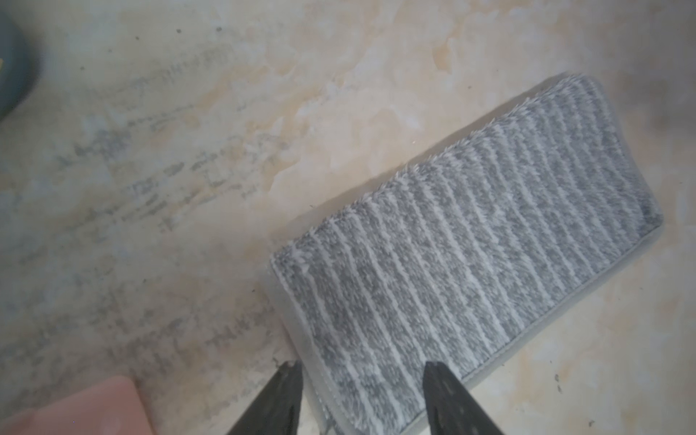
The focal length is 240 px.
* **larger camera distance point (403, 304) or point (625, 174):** Point (625, 174).
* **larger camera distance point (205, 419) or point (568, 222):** Point (568, 222).
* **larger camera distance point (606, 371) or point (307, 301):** Point (606, 371).
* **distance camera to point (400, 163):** 15.2 centimeters.
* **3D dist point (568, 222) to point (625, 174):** 6.5 centimeters.
